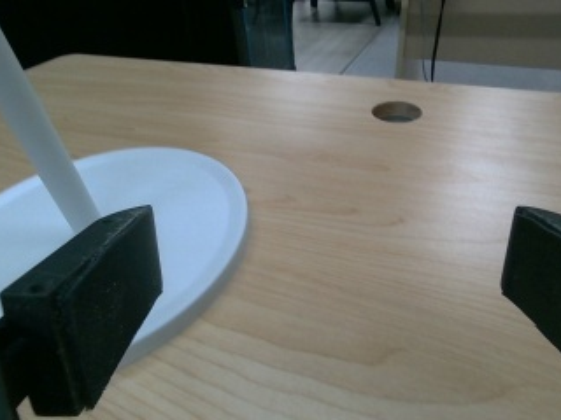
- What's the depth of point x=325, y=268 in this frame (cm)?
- ~22.8 cm
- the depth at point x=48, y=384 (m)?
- ~0.065 m
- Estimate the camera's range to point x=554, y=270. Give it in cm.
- ~7.5 cm
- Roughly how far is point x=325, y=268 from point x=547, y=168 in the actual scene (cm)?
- ~20.0 cm
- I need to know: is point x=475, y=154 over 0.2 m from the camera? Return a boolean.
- True
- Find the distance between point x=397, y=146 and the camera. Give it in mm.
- ~326 mm
